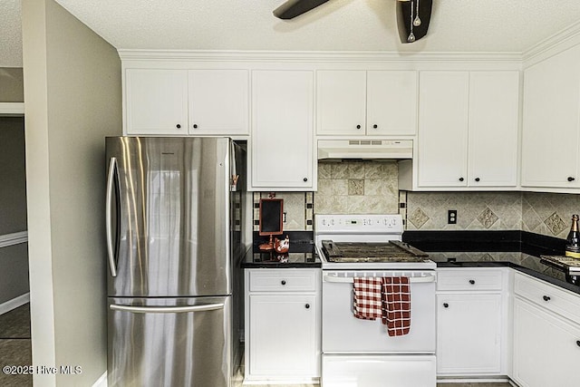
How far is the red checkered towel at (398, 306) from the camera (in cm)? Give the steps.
Opposite edges: (396, 277), (396, 336)
Physical span ≈ 38.2 cm
Span in the image = 336 - 277 = 59 px
Focal length ≈ 350 px
Distance = focal length × physical span / span in the image = 350 × 38.2 / 59 = 226.6 cm
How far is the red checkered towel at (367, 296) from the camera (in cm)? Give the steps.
Opposite edges: (367, 277), (367, 320)
Physical span ≈ 27.7 cm
Span in the image = 320 - 277 = 43 px
Distance = focal length × physical span / span in the image = 350 × 27.7 / 43 = 225.5 cm
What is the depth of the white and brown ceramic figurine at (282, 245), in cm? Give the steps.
Opposite edges: (286, 235), (286, 253)
Physical span ≈ 14.1 cm
Span in the image = 253 - 235 = 18 px
Distance = focal length × physical span / span in the image = 350 × 14.1 / 18 = 274.2 cm
